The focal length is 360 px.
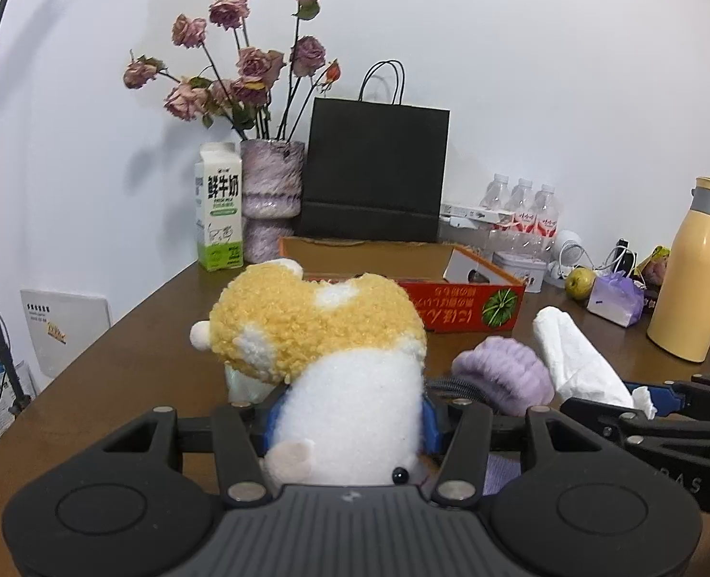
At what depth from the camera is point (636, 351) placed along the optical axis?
0.432 meters

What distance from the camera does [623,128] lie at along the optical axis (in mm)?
666

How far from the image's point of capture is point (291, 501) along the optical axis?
0.183ft

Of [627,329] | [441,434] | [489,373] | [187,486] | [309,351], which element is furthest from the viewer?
[627,329]

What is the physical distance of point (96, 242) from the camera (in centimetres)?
75.8

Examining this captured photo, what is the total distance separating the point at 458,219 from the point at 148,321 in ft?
1.780

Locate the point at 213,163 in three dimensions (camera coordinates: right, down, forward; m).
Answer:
(-0.243, -0.216, 0.555)

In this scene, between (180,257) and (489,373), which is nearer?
(489,373)

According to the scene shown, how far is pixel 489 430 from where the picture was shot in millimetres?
85

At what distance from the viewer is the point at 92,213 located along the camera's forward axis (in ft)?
2.405

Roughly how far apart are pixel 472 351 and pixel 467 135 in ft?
1.838

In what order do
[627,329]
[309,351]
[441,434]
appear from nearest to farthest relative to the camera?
[441,434] → [309,351] → [627,329]

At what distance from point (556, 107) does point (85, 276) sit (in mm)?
1289

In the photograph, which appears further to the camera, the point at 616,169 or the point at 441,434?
the point at 616,169

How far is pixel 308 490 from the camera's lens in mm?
59

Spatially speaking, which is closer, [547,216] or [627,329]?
[627,329]

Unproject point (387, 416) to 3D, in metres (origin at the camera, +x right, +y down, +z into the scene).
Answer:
(0.010, 0.039, 0.105)

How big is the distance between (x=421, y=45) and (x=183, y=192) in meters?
0.618

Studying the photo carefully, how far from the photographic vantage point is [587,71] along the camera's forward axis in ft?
2.046

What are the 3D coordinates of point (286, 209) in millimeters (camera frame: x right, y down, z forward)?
(-124, -145, 633)

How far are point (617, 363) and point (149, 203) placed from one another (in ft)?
3.184

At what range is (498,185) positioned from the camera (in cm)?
70.4

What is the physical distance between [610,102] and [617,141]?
0.342 ft
